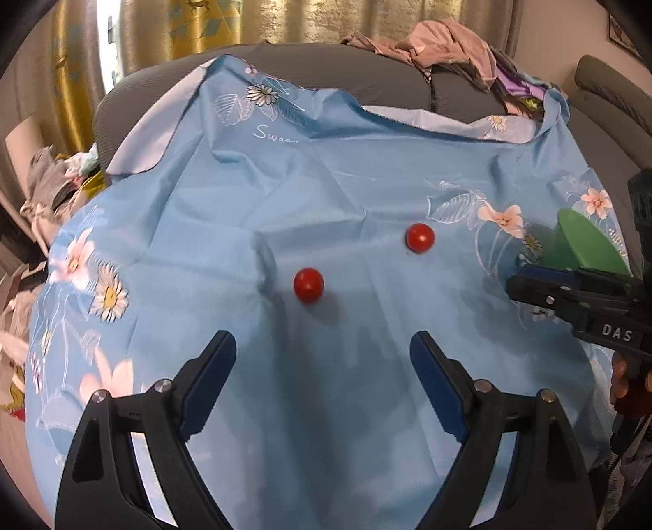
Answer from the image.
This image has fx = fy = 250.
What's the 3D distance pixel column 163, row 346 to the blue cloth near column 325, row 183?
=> 234 millimeters
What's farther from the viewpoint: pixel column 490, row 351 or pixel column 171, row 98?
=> Pixel column 171, row 98
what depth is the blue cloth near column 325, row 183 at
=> 277 millimeters
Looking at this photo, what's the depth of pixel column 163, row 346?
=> 165 millimeters
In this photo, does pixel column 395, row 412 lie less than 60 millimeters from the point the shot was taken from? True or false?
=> False
